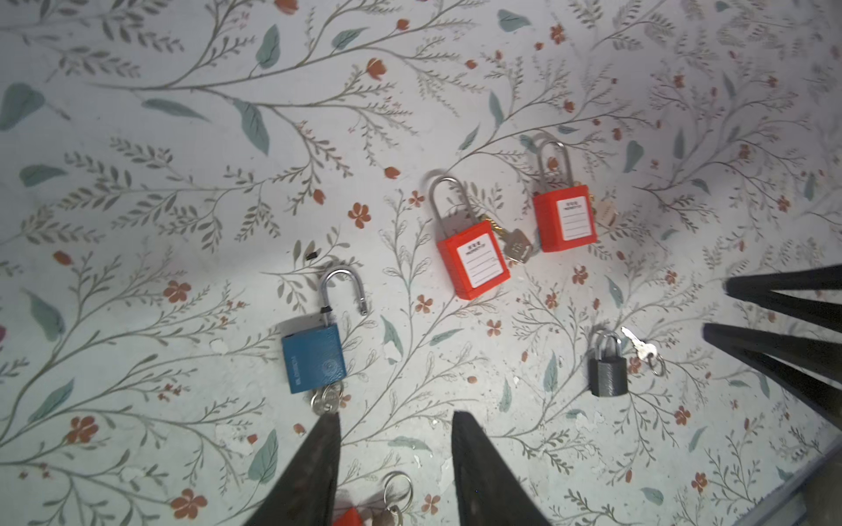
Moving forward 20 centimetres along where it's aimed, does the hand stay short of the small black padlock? No.
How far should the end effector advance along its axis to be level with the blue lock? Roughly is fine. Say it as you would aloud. Nine centimetres.
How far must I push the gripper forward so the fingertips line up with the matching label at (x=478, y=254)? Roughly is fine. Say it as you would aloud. Thirteen centimetres.
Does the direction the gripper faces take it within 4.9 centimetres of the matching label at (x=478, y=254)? No.
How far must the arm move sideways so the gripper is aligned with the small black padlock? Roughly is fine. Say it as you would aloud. Eighteen centimetres to the right.
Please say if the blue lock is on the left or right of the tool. Left.
